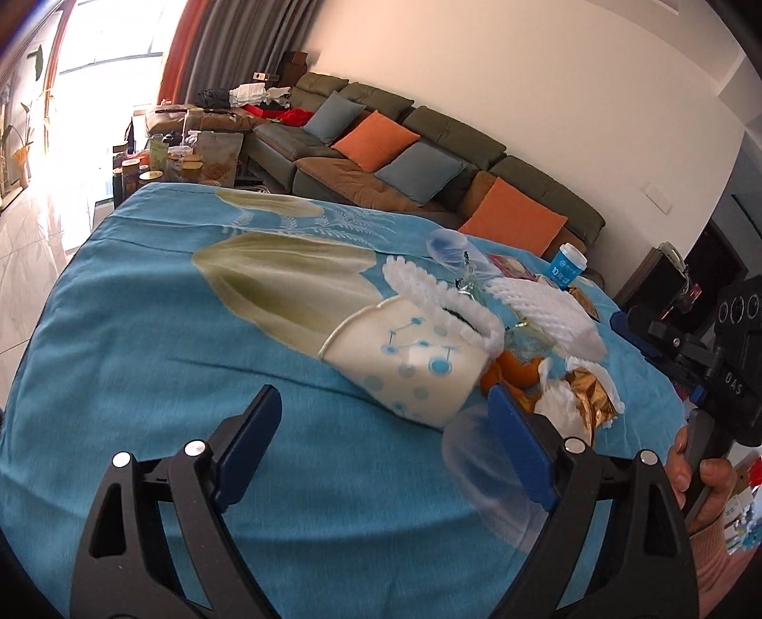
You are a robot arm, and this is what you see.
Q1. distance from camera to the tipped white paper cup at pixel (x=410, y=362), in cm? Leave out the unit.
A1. 14.5

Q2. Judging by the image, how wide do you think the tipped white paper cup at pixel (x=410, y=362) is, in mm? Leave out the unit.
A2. 54

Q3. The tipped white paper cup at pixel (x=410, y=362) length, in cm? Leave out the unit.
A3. 7.8

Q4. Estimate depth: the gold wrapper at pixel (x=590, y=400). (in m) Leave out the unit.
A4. 0.193

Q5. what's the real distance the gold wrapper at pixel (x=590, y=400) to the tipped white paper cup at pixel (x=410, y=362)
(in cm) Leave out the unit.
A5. 17.7

